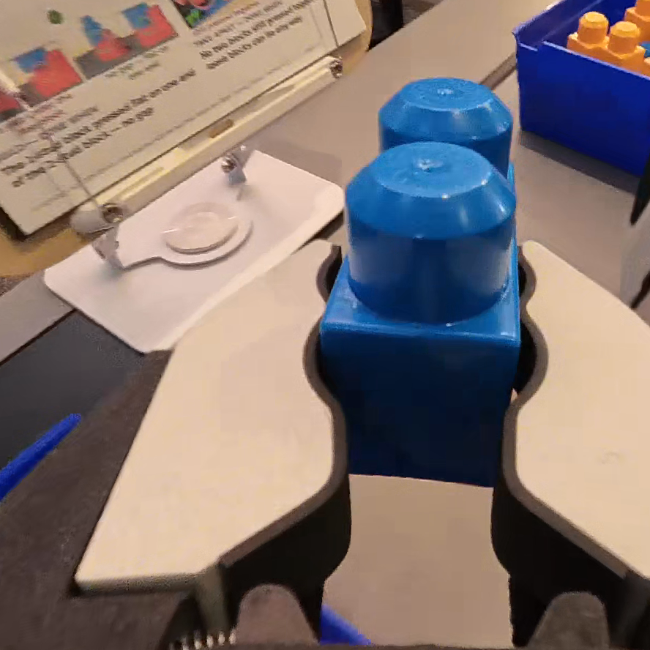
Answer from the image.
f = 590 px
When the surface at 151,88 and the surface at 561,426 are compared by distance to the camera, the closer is the surface at 561,426.
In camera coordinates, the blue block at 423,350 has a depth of 91 millimeters.
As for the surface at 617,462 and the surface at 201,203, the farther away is the surface at 201,203.
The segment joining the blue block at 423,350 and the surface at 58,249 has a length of 312 millimeters.
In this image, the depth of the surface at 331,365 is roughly 98 millimeters.
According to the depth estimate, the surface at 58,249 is 356 millimeters from the camera.
